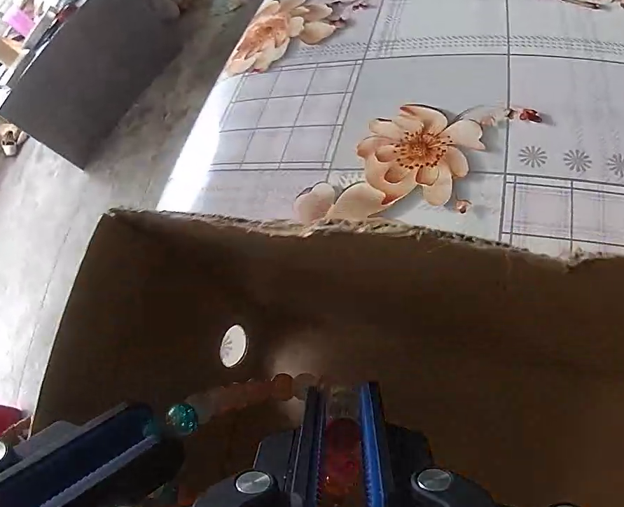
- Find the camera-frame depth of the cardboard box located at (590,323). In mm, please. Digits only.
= 97
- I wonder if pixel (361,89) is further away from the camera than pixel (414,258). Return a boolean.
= true
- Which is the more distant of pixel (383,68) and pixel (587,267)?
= pixel (383,68)
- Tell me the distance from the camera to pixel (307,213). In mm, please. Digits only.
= 242
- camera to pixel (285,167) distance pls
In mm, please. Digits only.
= 263
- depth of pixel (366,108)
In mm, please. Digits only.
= 260
